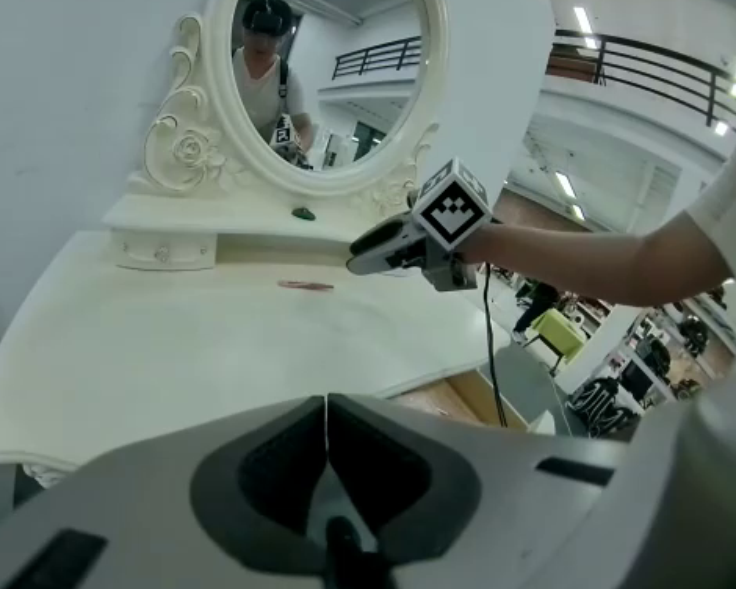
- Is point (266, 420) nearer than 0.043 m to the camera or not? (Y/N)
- N
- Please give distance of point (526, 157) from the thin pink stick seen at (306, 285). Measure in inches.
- Close to 199.9 in.
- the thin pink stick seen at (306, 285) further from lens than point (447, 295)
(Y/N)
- N
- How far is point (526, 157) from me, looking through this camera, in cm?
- 366.1 cm or so.
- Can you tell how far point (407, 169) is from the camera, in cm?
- It's 59.8 cm away.
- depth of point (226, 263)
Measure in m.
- Close to 0.389 m.
